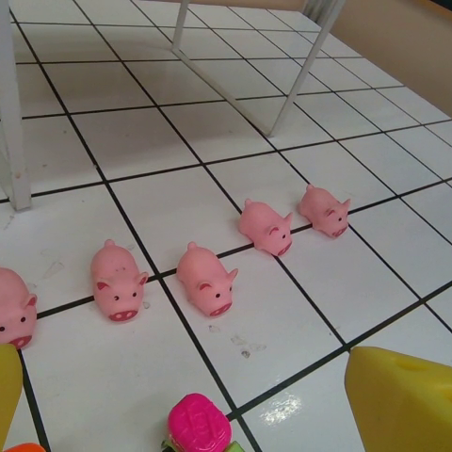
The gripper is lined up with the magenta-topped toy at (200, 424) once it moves 0.3 in to the right and 3.4 in down.
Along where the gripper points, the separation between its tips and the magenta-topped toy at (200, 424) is 1.8 in.
